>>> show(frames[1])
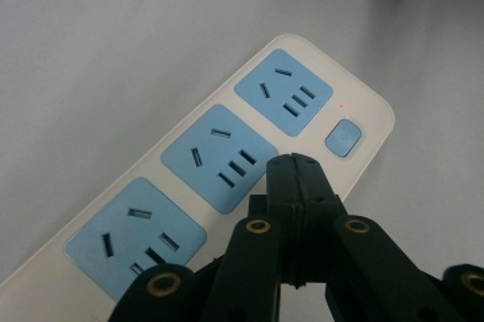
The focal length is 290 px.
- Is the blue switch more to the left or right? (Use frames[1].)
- right
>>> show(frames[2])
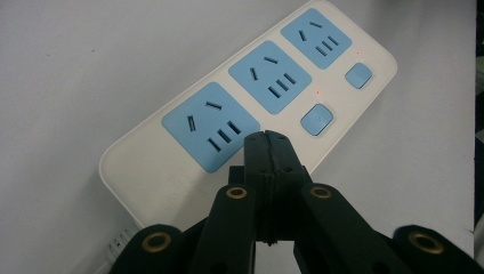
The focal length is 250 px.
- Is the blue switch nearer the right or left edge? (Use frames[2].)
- right
